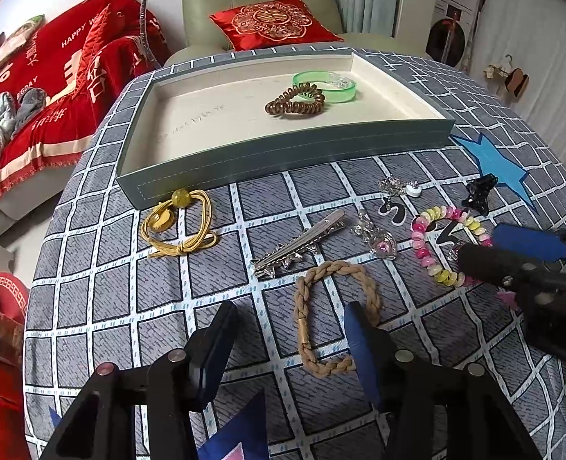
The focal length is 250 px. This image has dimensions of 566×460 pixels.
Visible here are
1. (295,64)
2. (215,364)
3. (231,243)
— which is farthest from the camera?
(295,64)

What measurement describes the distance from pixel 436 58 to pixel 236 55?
1.61 m

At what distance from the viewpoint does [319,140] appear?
170 mm

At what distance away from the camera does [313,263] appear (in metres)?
0.14

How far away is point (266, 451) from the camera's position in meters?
0.08

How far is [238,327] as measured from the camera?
0.394ft

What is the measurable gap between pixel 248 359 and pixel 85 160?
0.27m

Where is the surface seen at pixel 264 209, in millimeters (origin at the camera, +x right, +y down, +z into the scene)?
(-12, -13, 164)

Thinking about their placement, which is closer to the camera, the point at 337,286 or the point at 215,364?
the point at 215,364

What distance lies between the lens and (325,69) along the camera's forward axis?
31.2cm

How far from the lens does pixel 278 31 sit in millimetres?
708

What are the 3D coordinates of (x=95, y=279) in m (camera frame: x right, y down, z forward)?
(-0.132, 0.032, 0.139)

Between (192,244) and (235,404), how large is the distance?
9.1cm

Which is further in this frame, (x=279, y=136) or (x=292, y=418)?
(x=279, y=136)

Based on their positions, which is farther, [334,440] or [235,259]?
[235,259]

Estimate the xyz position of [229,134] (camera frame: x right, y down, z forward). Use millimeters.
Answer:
(-48, -87, 213)

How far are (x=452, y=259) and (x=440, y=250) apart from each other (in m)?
0.01

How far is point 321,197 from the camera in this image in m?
0.17

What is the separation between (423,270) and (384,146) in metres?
0.11

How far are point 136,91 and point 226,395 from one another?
17.18 inches

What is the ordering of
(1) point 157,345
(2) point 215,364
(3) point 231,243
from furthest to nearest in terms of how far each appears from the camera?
(3) point 231,243 > (1) point 157,345 > (2) point 215,364

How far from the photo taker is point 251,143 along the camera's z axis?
0.512 feet

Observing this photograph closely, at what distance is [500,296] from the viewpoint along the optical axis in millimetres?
120
